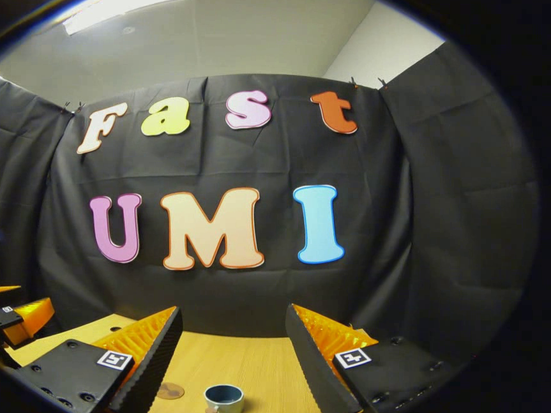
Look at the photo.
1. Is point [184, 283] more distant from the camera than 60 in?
nope
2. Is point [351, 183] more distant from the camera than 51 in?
nope
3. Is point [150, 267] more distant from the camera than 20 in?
yep
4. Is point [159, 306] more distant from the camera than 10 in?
yep
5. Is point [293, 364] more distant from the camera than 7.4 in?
yep
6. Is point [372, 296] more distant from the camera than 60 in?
nope
